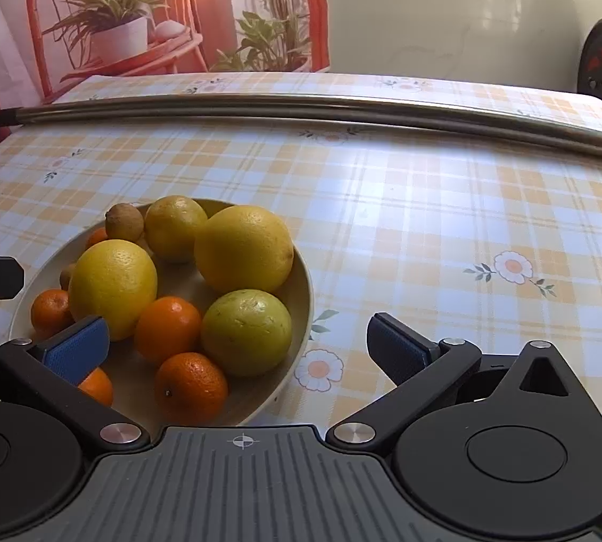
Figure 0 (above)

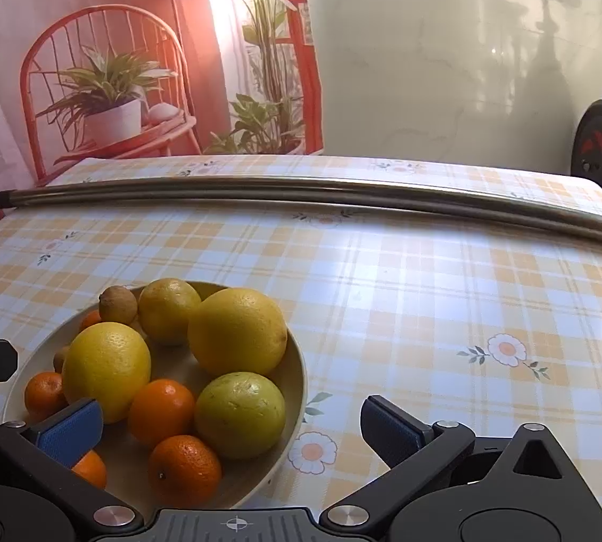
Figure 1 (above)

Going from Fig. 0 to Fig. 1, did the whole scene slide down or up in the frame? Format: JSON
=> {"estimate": "down"}
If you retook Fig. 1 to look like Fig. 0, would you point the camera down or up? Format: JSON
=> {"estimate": "down"}
